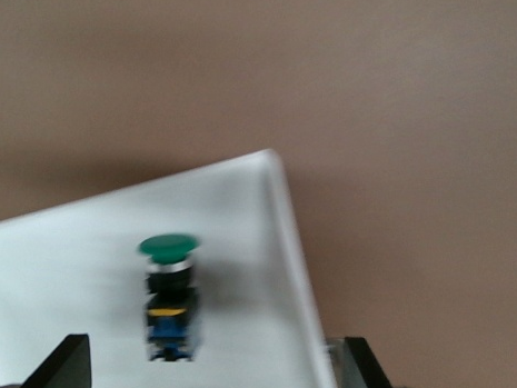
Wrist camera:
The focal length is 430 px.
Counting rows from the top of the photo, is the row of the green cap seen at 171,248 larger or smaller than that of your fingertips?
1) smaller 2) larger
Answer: 1
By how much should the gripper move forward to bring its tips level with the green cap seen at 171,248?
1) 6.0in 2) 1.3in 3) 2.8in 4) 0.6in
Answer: 1
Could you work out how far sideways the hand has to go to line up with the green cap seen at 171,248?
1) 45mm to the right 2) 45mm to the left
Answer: 2
